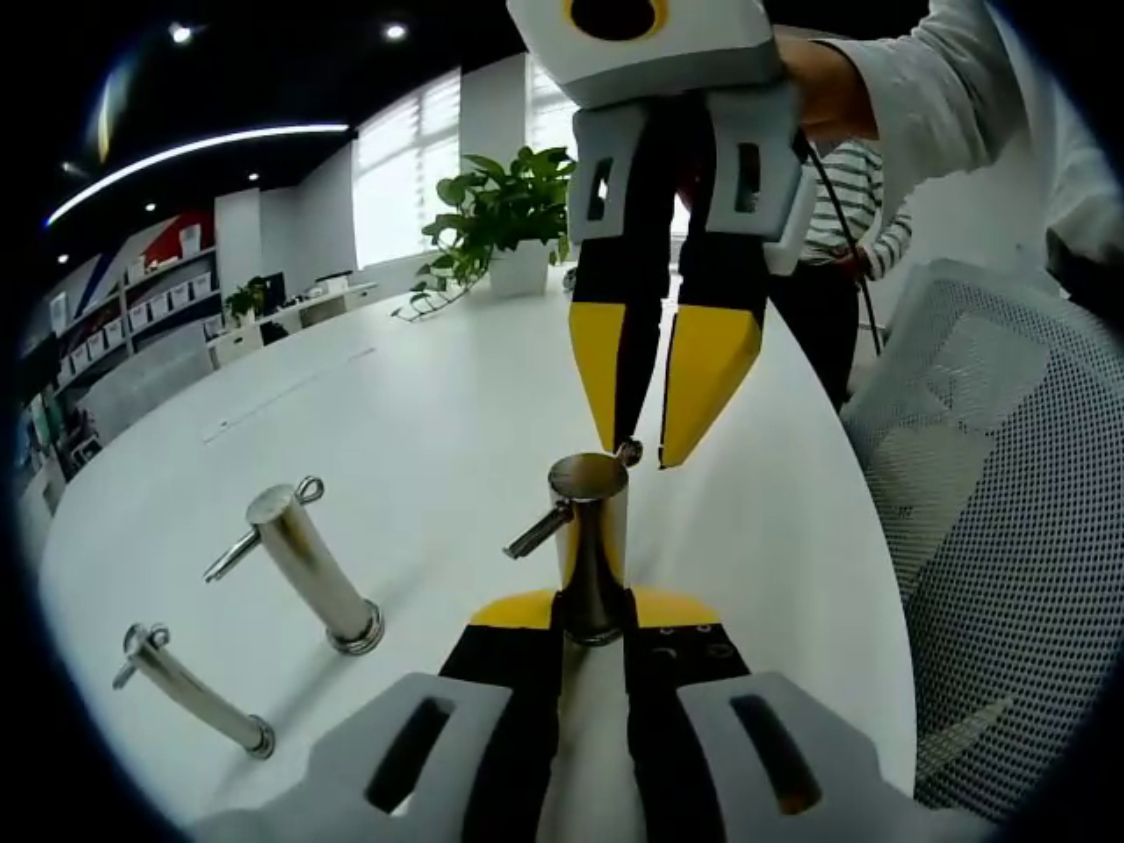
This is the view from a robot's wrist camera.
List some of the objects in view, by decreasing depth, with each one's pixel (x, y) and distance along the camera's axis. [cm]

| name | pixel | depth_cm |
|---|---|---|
| white desk | [294, 318] | 284.2 |
| green potted plant | [508, 225] | 66.3 |

